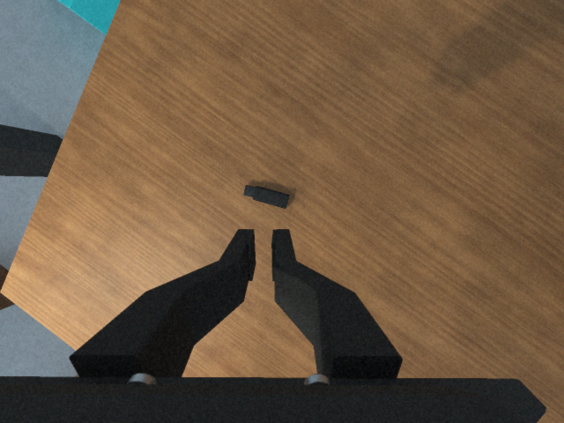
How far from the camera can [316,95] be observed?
209 mm

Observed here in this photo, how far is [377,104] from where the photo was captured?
0.203 meters

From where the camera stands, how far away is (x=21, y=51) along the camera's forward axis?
1.273 meters

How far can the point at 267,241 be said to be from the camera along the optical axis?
0.240 metres

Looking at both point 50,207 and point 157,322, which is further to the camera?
point 50,207

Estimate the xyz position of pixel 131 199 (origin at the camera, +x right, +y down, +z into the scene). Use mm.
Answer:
(-194, -15, 256)

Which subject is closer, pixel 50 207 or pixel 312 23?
pixel 312 23

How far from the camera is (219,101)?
224mm

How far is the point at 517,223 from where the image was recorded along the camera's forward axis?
20.1 cm

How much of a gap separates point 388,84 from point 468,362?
0.322 m

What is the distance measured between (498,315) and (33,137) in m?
2.008

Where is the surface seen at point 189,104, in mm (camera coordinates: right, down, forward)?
(-106, -123, 229)

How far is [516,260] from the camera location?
0.206 m

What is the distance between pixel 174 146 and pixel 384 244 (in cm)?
27.0

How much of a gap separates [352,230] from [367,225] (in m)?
0.017

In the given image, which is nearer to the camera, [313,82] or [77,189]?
[313,82]

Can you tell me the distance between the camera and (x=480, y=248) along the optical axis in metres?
0.209

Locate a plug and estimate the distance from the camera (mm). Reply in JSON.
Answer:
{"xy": [267, 196], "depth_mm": 223}
